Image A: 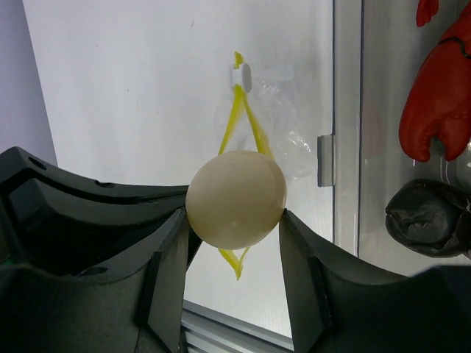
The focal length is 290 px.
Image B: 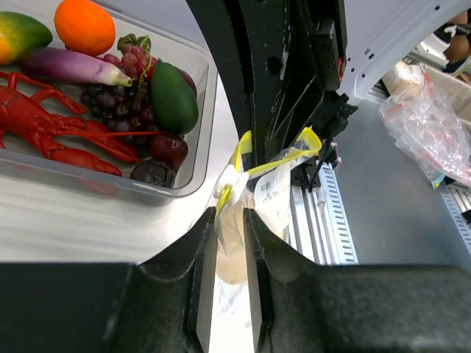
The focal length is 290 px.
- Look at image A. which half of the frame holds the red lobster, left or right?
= right
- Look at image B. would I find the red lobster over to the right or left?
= left
